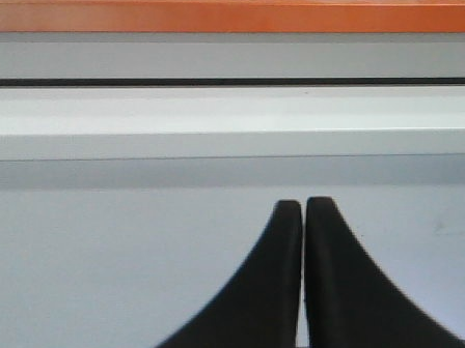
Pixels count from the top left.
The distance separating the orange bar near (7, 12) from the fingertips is 298 mm.
